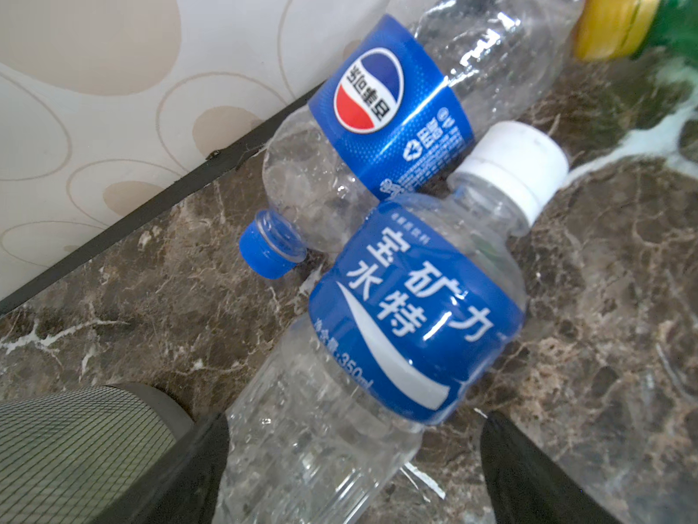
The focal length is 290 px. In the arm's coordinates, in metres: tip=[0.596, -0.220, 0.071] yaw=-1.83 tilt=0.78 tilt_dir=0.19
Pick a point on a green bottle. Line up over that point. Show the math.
Green bottle: at (690, 26)
Spot straight below the gripper: (352, 431)
Gap right in the picture ≈ 0.109 m
Gap up in the picture ≈ 0.115 m
Picture right, in the arm's axes = (cos(yaw), sin(yaw)) = (cos(-1.83), sin(-1.83)) = (-0.256, -0.967)
Picture up, in the arm's axes = (-sin(yaw), cos(yaw)) = (0.967, -0.256)
Move = gap right · picture right + gap up · picture up = 0.109 · (-0.256, -0.967) + 0.115 · (0.967, -0.256) = (0.083, -0.135) m
New position = tip + move = (0.596, -0.220) + (0.083, -0.135) = (0.679, -0.355) m
Length of the move = √(0.083² + (-0.135)²) = 0.158 m
Already lined up (within 0.02 m)? 0.158 ≥ 0.02, so no
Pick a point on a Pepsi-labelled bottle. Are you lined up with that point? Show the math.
Pepsi-labelled bottle: at (429, 82)
Spot straight below the gripper: (352, 431)
Gap right in the picture ≈ 0.032 m
Gap up in the picture ≈ 0.104 m
Picture right, in the arm's axes = (cos(yaw), sin(yaw)) = (cos(-1.83), sin(-1.83)) = (-0.256, -0.967)
Picture up, in the arm's axes = (-sin(yaw), cos(yaw)) = (0.967, -0.256)
Move = gap right · picture right + gap up · picture up = 0.032 · (-0.256, -0.967) + 0.104 · (0.967, -0.256) = (0.092, -0.058) m
New position = tip + move = (0.596, -0.220) + (0.092, -0.058) = (0.688, -0.278) m
Length of the move = √(0.092² + (-0.058)²) = 0.109 m
Lined up (within 0.02 m)? 0.109 ≥ 0.02, so no
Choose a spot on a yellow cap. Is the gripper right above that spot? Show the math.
Yellow cap: at (615, 24)
Spot straight below the gripper: (352, 431)
Gap right in the picture ≈ 0.090 m
Gap up in the picture ≈ 0.118 m
Picture right, in the arm's axes = (cos(yaw), sin(yaw)) = (cos(-1.83), sin(-1.83)) = (-0.256, -0.967)
Picture up, in the arm's axes = (-sin(yaw), cos(yaw)) = (0.967, -0.256)
Move = gap right · picture right + gap up · picture up = 0.090 · (-0.256, -0.967) + 0.118 · (0.967, -0.256) = (0.091, -0.117) m
New position = tip + move = (0.596, -0.220) + (0.091, -0.117) = (0.687, -0.337) m
Length of the move = √(0.091² + (-0.117)²) = 0.148 m
Lined up (within 0.02 m)? 0.148 ≥ 0.02, so no
